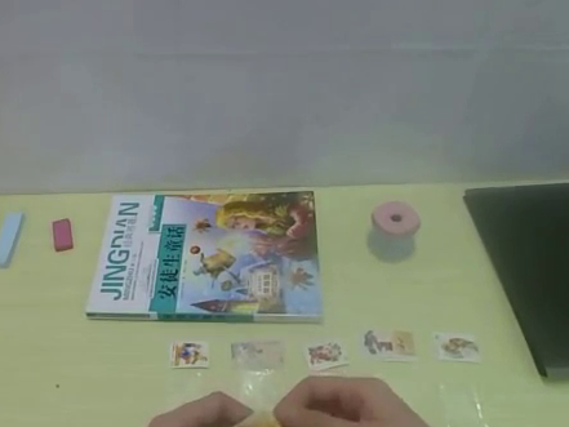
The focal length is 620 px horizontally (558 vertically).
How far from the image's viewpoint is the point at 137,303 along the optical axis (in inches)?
24.09

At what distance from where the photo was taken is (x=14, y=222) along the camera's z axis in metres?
0.69

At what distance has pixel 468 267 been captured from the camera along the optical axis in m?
0.65

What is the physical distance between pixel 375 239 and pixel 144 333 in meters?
0.26

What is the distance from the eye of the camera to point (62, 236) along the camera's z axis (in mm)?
675

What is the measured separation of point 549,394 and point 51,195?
1.794ft

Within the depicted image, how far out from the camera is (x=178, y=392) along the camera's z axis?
1.873 ft

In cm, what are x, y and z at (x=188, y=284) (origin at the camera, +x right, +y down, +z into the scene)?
(-9.8, 7.9, 62.6)

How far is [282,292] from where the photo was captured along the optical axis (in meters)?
0.62

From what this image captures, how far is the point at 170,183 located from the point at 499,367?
370 millimetres

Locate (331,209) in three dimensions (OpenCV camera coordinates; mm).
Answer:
(50, -6, 689)

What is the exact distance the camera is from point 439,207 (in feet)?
2.29

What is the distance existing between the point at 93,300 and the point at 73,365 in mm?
73

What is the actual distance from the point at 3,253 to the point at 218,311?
26.1 cm

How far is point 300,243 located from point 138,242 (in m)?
0.17

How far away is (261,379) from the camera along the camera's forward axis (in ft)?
1.88

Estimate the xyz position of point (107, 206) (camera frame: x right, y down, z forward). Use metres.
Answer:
(-0.203, -0.008, 0.690)

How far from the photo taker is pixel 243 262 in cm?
64.3
